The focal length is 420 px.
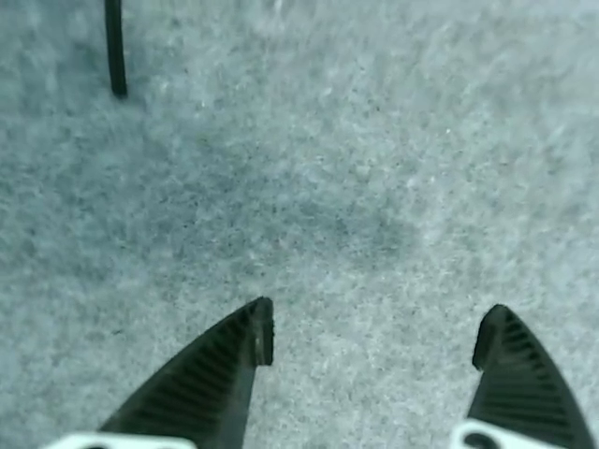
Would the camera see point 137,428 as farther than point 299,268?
No

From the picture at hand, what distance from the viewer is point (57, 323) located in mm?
144

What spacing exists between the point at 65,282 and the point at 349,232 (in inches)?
3.86

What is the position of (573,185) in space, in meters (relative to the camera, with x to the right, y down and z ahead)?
(0.094, -0.014, 0.150)

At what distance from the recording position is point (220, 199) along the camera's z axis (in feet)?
0.468

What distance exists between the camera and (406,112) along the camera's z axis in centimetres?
14.5

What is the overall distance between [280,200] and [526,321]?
9.9 centimetres

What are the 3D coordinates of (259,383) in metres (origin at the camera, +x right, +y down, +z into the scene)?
(-0.018, 0.056, 0.150)

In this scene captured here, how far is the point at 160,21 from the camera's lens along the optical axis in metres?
0.138

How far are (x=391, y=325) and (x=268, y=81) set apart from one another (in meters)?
0.095

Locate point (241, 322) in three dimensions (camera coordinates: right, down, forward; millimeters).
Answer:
(-18, 25, 110)

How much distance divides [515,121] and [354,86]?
58mm

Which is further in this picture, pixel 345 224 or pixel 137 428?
pixel 345 224

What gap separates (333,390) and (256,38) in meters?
0.124

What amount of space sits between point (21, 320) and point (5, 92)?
2.99 inches

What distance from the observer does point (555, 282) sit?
152 mm

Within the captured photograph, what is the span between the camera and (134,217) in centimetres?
14.2

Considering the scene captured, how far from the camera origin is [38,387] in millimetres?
146

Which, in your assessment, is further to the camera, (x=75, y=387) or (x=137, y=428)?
(x=75, y=387)

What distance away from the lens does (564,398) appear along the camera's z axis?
0.083 metres

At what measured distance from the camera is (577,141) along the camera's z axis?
5.91 inches
